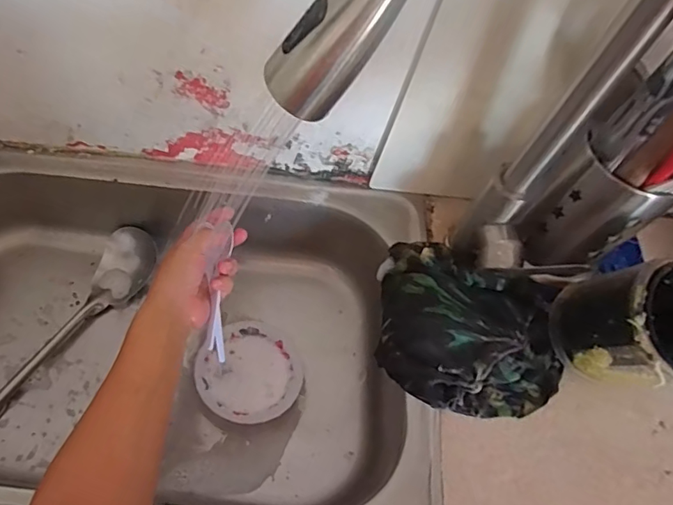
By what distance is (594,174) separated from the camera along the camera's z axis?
495 millimetres

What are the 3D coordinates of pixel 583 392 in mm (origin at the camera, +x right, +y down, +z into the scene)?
(240, 141, 531)

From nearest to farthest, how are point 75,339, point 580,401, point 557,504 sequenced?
1. point 557,504
2. point 580,401
3. point 75,339

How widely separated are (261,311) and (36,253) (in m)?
0.304

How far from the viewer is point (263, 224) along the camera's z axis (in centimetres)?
62.3

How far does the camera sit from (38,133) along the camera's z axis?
54.1cm

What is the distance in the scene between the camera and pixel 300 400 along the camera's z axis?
590mm

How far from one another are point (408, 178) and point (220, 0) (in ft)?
0.917

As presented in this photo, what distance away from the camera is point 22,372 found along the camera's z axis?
53.2cm

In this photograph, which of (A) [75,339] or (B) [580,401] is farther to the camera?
(A) [75,339]

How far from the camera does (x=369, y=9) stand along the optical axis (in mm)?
302

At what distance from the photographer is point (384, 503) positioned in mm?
436

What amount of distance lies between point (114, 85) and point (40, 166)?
0.525ft

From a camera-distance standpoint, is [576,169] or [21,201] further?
[21,201]

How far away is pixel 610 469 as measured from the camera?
498mm

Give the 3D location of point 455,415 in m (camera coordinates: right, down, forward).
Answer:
(0.111, 0.157, 0.489)

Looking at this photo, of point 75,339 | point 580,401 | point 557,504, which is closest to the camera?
point 557,504

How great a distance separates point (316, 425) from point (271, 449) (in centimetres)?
6.0

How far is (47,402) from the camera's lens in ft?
1.737

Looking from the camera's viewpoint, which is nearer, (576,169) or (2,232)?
(576,169)

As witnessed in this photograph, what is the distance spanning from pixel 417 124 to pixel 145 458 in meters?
0.413

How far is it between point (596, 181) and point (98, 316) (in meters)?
0.558

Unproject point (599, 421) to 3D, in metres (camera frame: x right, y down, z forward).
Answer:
(0.249, 0.166, 0.518)
